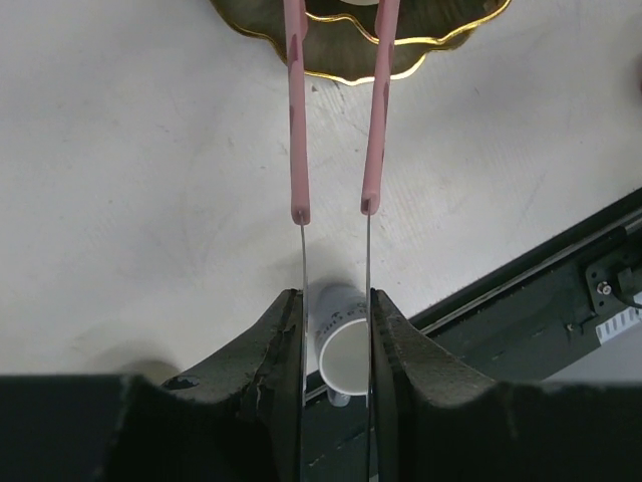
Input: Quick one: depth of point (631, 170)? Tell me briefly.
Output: I'd say 420 mm.
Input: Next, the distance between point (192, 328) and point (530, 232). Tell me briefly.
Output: The distance is about 336 mm.
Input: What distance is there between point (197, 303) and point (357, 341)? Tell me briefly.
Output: It's about 149 mm.
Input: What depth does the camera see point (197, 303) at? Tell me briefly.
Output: Roughly 387 mm from the viewpoint.
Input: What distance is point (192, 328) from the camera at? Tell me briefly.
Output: That's 393 mm.
